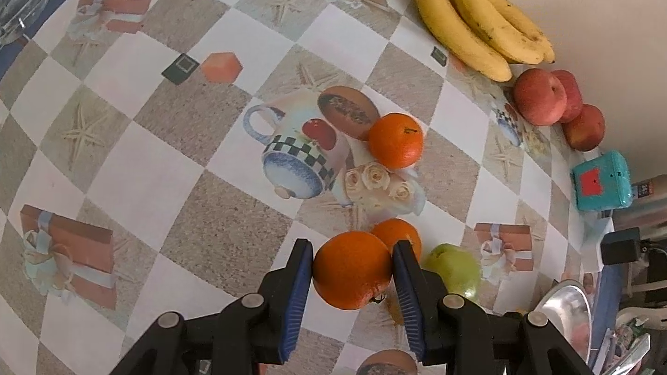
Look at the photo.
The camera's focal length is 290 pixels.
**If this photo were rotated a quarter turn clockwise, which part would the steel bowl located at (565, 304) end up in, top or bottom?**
bottom

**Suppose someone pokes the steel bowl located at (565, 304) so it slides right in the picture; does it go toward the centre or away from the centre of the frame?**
away from the centre

